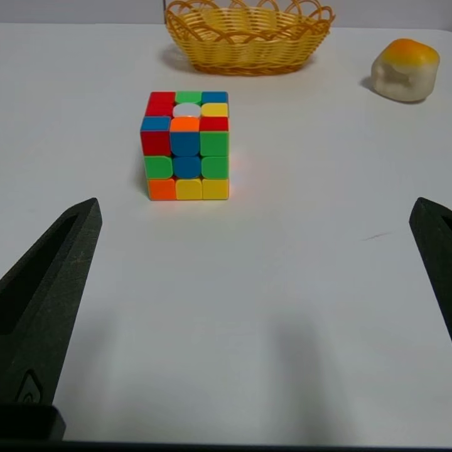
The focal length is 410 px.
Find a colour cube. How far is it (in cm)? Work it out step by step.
Pixel: (186, 120)
Edge pixels: (184, 91), (184, 199)
Apparent size = 199 − 91 = 108 px
Real size ≈ 7.6 cm
Depth = focal length × real size / apparent size = 410 × 7.6 / 108 = 28.9 cm
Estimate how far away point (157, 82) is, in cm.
43.7
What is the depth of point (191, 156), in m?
0.267
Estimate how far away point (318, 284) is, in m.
0.238
